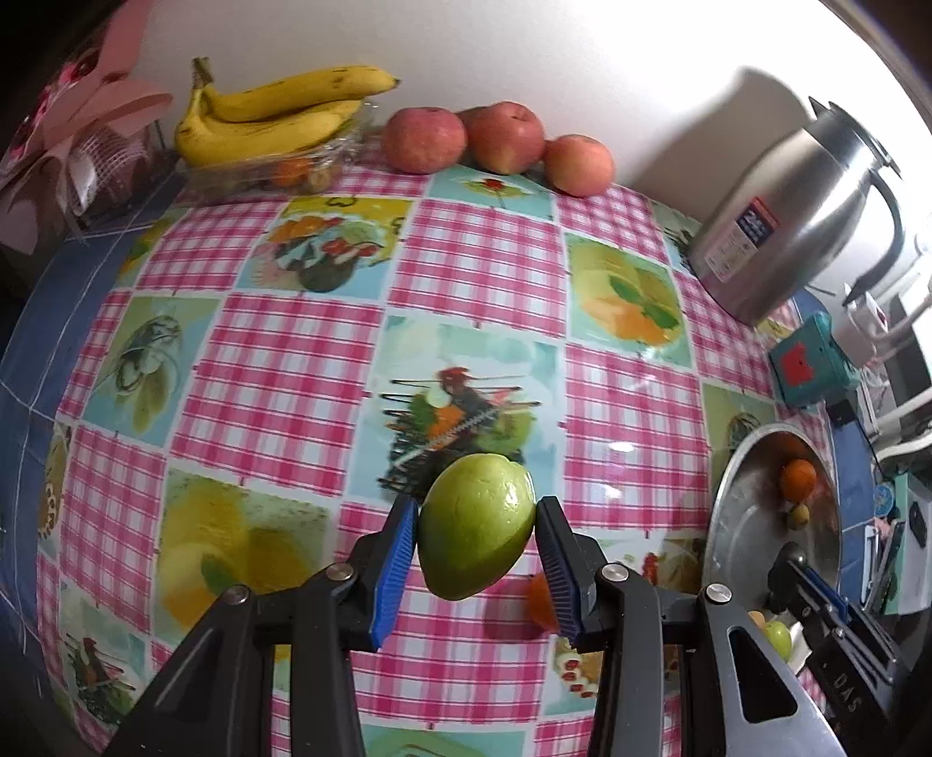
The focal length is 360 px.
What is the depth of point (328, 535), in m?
0.173
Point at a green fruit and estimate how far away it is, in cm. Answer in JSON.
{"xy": [477, 513], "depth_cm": 10.2}
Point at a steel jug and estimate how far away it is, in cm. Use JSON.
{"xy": [735, 261], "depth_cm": 25.4}
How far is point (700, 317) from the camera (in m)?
0.279
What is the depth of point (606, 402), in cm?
22.8
